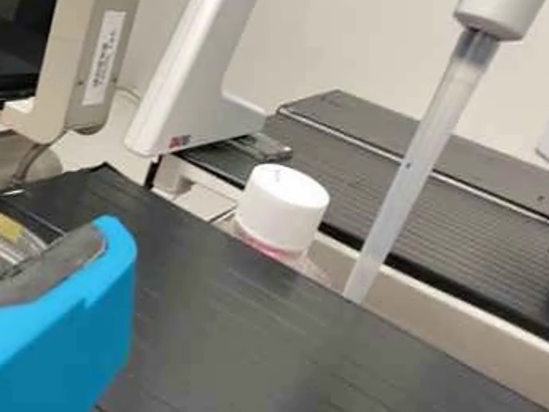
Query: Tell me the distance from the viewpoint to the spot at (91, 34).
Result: about 352 millimetres
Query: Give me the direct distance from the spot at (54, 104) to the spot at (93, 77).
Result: about 25 millimetres
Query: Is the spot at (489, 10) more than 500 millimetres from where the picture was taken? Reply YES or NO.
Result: NO
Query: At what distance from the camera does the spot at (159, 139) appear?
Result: about 386 millimetres
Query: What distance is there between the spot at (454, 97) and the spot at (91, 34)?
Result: about 177 millimetres
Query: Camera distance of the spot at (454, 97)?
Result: about 325 millimetres
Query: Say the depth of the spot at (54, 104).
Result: about 362 millimetres
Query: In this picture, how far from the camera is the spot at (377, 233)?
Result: about 340 millimetres
